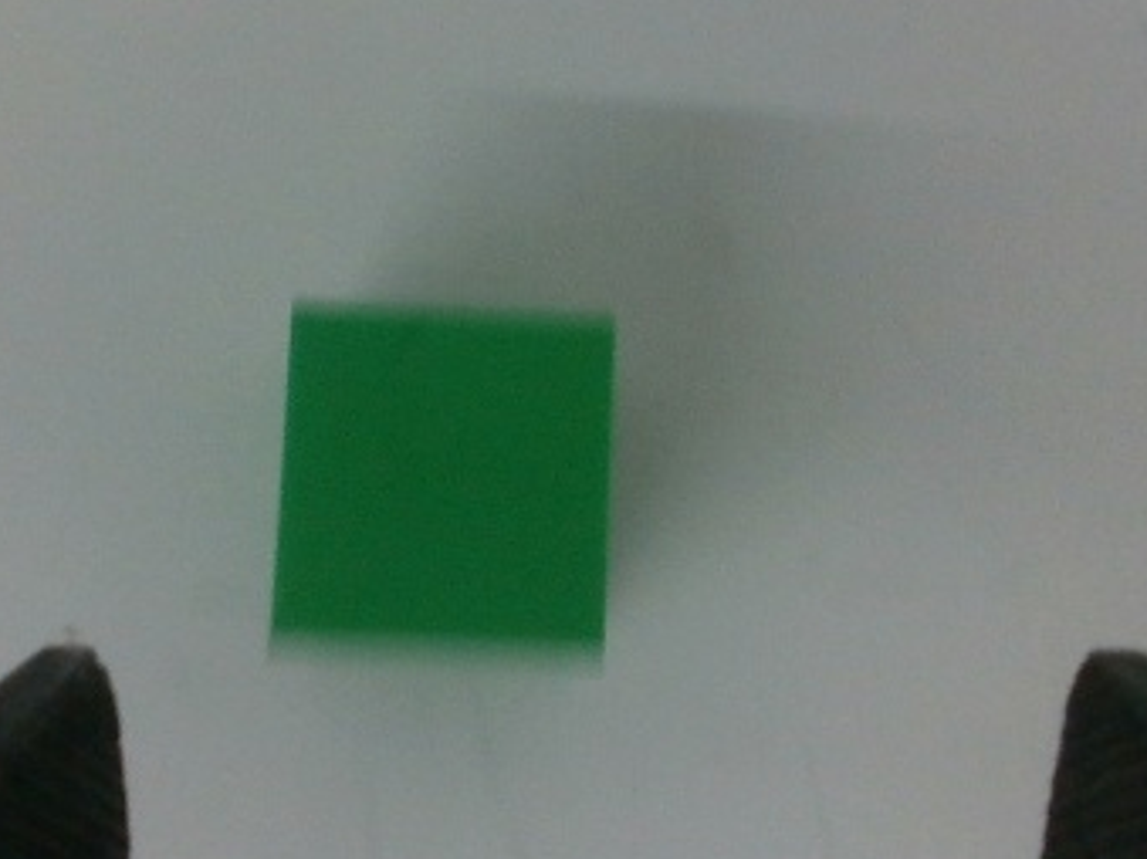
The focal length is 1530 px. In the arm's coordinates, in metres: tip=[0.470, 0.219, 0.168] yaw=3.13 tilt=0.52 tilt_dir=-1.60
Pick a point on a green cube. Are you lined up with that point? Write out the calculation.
Green cube: at (448, 400)
Spot straight below the gripper: (527, 687)
Gap right in the picture ≈ -0.014 m
Gap up in the picture ≈ 0.044 m
Picture right, in the arm's axes = (cos(yaw), sin(yaw)) = (cos(3.13), sin(3.13)) = (-1.000, 0.012)
Picture up, in the arm's axes = (-sin(yaw), cos(yaw)) = (-0.012, -1.000)
Move = gap right × picture right + gap up × picture up = -0.014 × (-1.000, 0.012) + 0.044 × (-0.012, -1.000) = (0.013, -0.044) m
New position = tip + move = (0.470, 0.219) + (0.013, -0.044) = (0.483, 0.175) m
Distance to move = √(0.013² + (-0.044)²) = 0.046 m
Lined up (within 0.02 m)? 0.046 ≥ 0.02, so no
